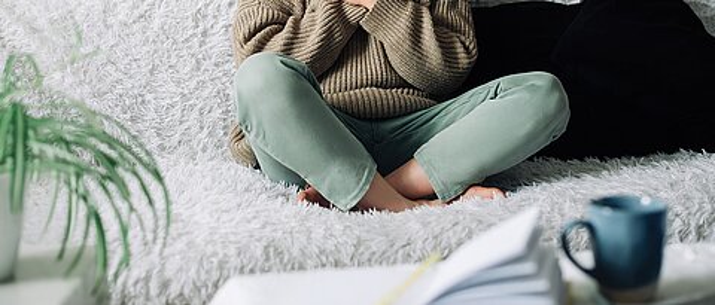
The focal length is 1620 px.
Q: Now determine: the mug handle or the green pants, which is farther from the camera?
A: the green pants
Q: Say how far the green pants at column 392, row 140 is from the mug handle at column 566, row 241. Roughly is fine.
A: 0.9 metres
